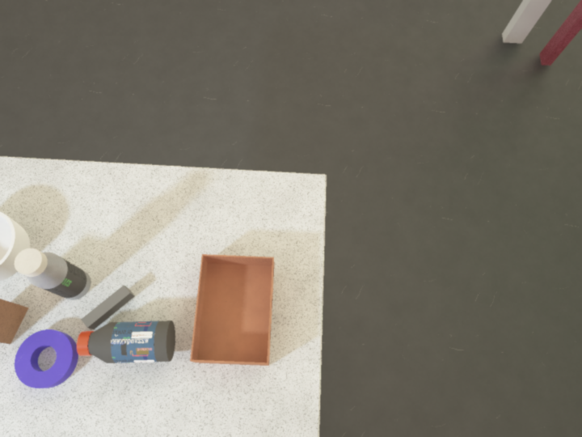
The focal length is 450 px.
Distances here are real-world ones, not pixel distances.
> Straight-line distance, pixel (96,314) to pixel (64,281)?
64 mm
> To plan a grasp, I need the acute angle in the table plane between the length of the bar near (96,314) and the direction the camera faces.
44°
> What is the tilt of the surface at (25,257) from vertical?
90°
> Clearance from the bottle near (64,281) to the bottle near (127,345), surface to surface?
52 mm
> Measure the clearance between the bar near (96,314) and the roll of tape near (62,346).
27 mm
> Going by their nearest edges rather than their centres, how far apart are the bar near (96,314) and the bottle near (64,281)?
32 mm
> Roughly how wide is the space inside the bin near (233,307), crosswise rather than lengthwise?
92 mm
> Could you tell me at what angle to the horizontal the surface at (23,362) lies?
0°
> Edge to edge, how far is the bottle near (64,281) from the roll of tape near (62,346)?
42 mm
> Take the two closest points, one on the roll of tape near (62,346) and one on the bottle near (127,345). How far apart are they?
13 mm
